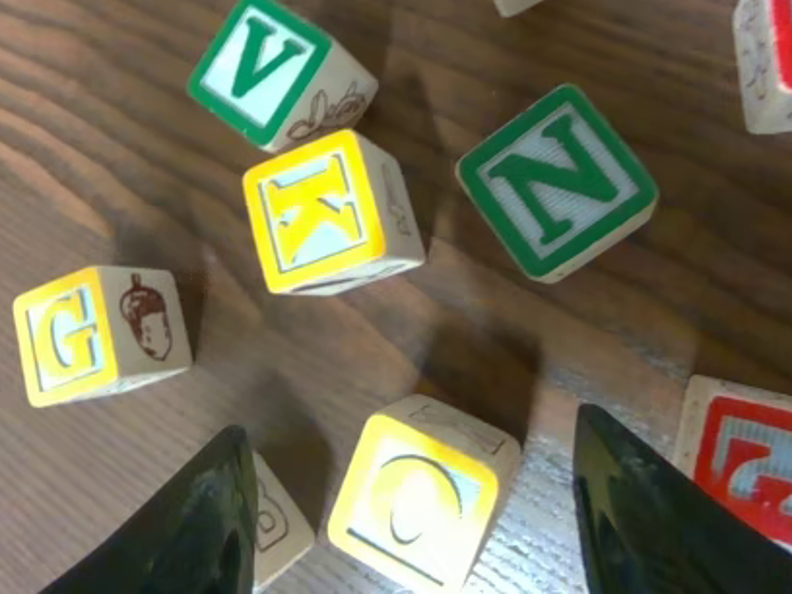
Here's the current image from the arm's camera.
Would shifting the green block at (x=560, y=185) a little to the left in the picture bring it closer to the cube at (x=278, y=80) there? yes
If this photo were flipped upside down, would the cube at (x=278, y=80) appear above the green block at (x=560, y=185)? no
If the wrist camera were rolled a half turn about its viewing axis before the shot, which side of the green block at (x=560, y=185) would the cube at (x=278, y=80) appear on, left or right? right
